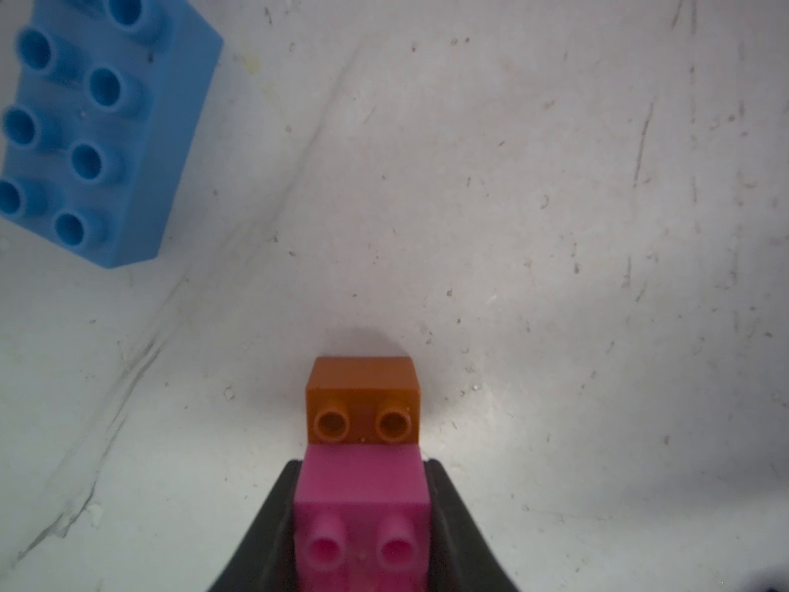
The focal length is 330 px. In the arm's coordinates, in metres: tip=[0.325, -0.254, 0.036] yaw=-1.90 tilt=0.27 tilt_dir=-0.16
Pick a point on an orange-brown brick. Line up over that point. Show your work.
Orange-brown brick: at (363, 404)
Where the gripper would land: (367, 479)
Error right in the picture ≈ -0.001 m
Error up in the picture ≈ 0.023 m
Picture right, in the arm's axes = (cos(yaw), sin(yaw)) = (cos(-1.90), sin(-1.90)) = (-0.323, -0.946)
Picture up, in the arm's axes = (-sin(yaw), cos(yaw)) = (0.946, -0.323)
Move = error right · picture right + error up · picture up = -0.001 · (-0.323, -0.946) + 0.023 · (0.946, -0.323) = (0.022, -0.006) m
Target = tip + move = (0.325, -0.254) + (0.022, -0.006) = (0.347, -0.260) m
Distance to move = √(0.022² + (-0.006)²) = 0.023 m
Lined up already (within 0.02 m)? 0.023 ≥ 0.02, so no
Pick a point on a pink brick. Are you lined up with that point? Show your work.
Pink brick: at (361, 494)
Where the gripper would land: (367, 479)
Error right in the picture ≈ 0.000 m
Error up in the picture ≈ 0.010 m (measured parallel to the ground, though from here the point appears below the landing spot)
Picture right, in the arm's axes = (cos(yaw), sin(yaw)) = (cos(-1.90), sin(-1.90)) = (-0.323, -0.946)
Picture up, in the arm's axes = (-sin(yaw), cos(yaw)) = (0.946, -0.323)
Move = error right · picture right + error up · picture up = 0.000 · (-0.323, -0.946) + 0.010 · (0.946, -0.323) = (0.009, -0.003) m
Target = tip + move = (0.325, -0.254) + (0.009, -0.003) = (0.334, -0.257) m
Distance to move = √(0.009² + (-0.003)²) = 0.009 m
Lined up (within 0.02 m)? 0.009 < 0.02, so yes
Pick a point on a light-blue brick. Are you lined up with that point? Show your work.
Light-blue brick: at (99, 133)
Where the gripper would land: (367, 479)
Error right in the picture ≈ -0.064 m
Error up in the picture ≈ 0.087 m
Picture right, in the arm's axes = (cos(yaw), sin(yaw)) = (cos(-1.90), sin(-1.90)) = (-0.323, -0.946)
Picture up, in the arm's axes = (-sin(yaw), cos(yaw)) = (0.946, -0.323)
Move = error right · picture right + error up · picture up = -0.064 · (-0.323, -0.946) + 0.087 · (0.946, -0.323) = (0.103, 0.032) m
Target = tip + move = (0.325, -0.254) + (0.103, 0.032) = (0.428, -0.222) m
Distance to move = √(0.103² + 0.032²) = 0.108 m
Lined up (within 0.02 m)? 0.108 ≥ 0.02, so no
